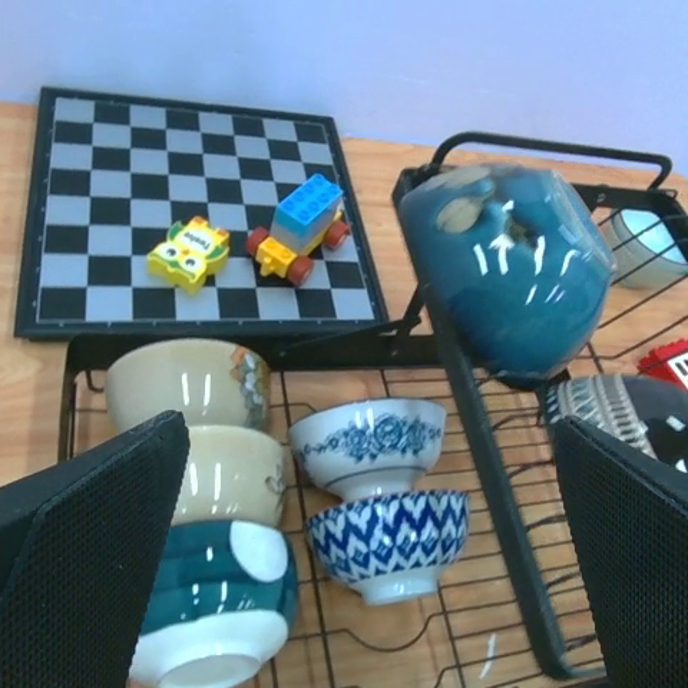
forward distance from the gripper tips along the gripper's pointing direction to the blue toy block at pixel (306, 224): 0.347 meters
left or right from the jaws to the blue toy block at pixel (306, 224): left
